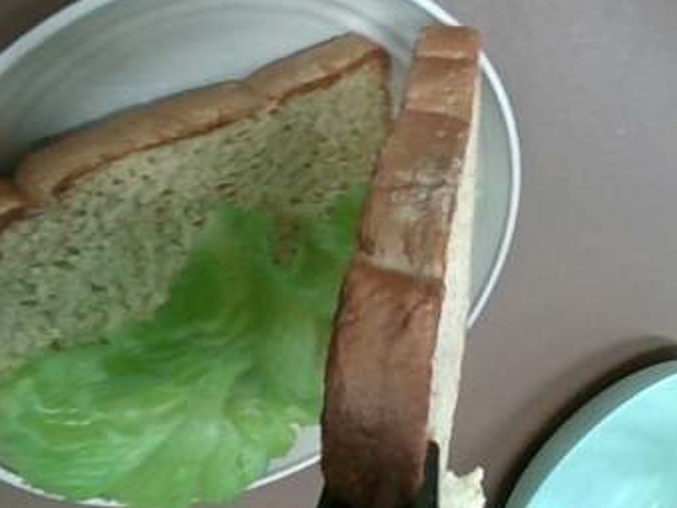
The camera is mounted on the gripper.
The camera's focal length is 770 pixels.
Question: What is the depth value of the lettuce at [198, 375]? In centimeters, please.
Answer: 25.3 centimeters.

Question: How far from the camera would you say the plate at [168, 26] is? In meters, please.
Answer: 0.214 meters.

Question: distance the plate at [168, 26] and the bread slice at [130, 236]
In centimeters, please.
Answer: 6.0 centimeters.

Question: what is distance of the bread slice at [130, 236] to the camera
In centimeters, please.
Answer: 22.7 centimeters.

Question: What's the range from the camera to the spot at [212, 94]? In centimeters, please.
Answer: 22.8 centimeters.

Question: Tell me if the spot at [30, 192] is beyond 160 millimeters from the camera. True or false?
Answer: True.

